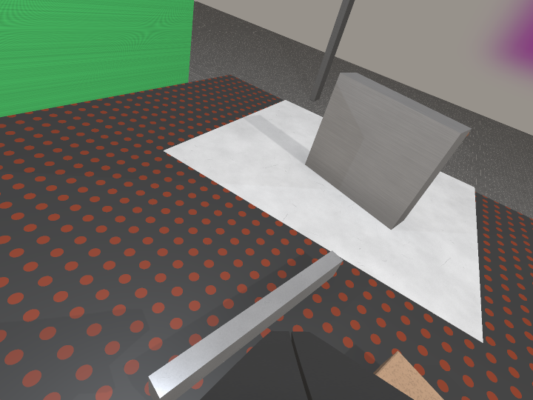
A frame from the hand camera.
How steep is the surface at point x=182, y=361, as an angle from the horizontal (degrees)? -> 0
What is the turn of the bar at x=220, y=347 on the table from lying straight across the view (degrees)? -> 42
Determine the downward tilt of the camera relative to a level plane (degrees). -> 38
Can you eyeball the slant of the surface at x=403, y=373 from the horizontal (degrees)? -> 0
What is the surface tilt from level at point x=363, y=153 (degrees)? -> 90
